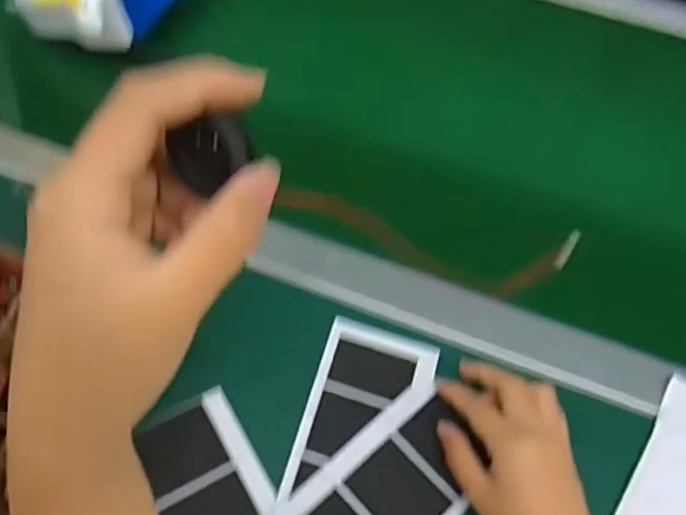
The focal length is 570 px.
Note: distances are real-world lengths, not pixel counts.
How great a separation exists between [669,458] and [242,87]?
1.277 ft

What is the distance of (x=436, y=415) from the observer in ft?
1.319

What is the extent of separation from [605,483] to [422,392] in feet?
0.433

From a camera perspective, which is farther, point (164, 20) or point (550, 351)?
point (164, 20)

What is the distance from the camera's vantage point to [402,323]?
441 millimetres

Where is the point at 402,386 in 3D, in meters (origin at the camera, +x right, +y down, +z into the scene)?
(0.042, 0.095, 0.412)

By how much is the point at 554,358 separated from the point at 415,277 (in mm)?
116

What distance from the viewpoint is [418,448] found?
0.386 m

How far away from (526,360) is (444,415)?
0.251 ft

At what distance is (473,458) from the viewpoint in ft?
1.202

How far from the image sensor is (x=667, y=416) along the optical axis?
0.423m

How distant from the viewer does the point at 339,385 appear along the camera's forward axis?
1.335 ft

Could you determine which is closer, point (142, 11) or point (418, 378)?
point (418, 378)

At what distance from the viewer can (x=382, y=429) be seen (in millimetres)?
393

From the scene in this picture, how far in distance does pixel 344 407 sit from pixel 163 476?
0.434 feet

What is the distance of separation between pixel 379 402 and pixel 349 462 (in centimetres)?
4.8

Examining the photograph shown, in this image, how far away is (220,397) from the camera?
0.389 metres

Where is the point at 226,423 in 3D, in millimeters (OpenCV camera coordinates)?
(-81, 115, 378)

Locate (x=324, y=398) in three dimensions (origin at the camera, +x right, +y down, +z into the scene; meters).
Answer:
(-0.014, 0.101, 0.400)

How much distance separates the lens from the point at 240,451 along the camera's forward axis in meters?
0.370

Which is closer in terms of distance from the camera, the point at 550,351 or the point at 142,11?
the point at 550,351
